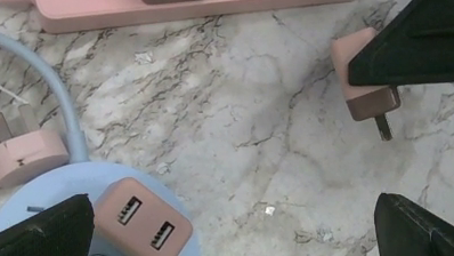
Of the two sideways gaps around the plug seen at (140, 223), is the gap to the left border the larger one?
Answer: no
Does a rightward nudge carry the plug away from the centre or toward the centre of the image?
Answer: toward the centre
